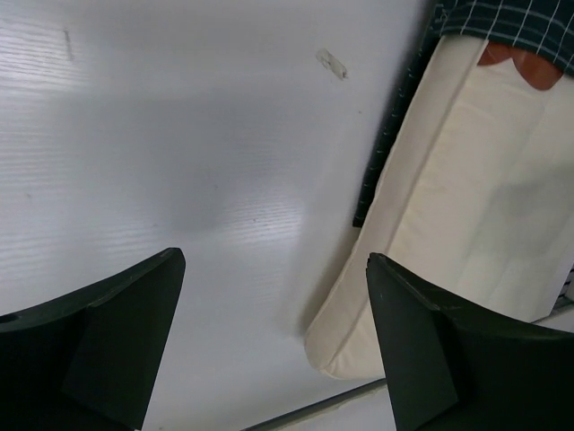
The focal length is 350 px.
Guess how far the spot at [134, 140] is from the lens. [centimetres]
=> roughly 21.6 centimetres
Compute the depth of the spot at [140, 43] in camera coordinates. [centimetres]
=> roughly 19.8 centimetres
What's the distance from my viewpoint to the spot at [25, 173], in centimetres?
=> roughly 19.8 centimetres
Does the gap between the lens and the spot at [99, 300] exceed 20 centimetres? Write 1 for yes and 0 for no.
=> 0
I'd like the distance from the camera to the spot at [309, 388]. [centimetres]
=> roughly 40.5 centimetres
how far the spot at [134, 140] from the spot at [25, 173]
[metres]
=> roughly 0.061 metres
